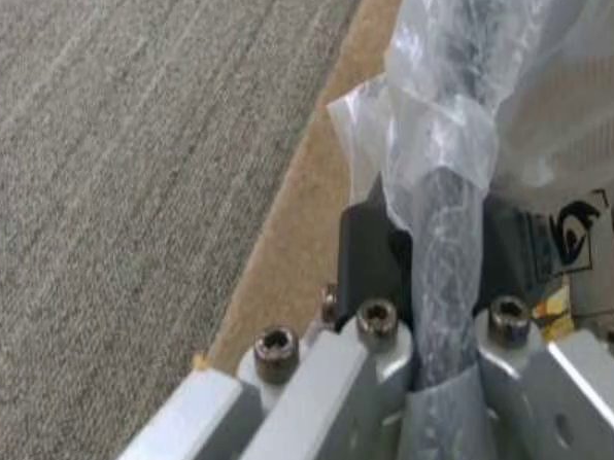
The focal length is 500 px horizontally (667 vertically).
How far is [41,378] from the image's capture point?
0.41 m

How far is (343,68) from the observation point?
0.54 meters

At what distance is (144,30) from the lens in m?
0.58

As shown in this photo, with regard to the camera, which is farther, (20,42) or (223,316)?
(20,42)

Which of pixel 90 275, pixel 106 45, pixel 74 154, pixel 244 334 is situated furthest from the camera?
pixel 106 45

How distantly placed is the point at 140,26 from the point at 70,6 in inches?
3.51

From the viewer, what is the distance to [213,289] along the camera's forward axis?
0.44 metres

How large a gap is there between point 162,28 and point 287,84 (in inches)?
6.29

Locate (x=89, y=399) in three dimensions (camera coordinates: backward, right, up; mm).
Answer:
(-406, -164, -96)

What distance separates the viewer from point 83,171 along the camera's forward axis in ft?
1.63

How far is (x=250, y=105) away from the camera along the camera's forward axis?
52.5 centimetres

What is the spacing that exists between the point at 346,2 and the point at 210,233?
10.79 inches

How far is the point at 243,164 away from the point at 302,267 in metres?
0.11

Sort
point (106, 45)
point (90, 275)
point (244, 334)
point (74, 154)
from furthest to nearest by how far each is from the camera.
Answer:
1. point (106, 45)
2. point (74, 154)
3. point (90, 275)
4. point (244, 334)

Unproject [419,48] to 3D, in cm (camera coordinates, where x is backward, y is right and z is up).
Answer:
(-12.0, 2.8, 3.3)

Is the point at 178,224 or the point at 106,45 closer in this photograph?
the point at 178,224

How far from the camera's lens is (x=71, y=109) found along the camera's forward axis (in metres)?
0.53

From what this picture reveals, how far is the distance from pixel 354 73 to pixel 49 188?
0.31 metres

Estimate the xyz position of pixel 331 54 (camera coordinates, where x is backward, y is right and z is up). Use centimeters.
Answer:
(-55.2, 2.8, 14.6)

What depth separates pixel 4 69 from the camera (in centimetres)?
56.1

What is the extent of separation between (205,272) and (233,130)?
0.12m

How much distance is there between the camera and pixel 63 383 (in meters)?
0.41

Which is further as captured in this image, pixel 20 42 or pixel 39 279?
pixel 20 42
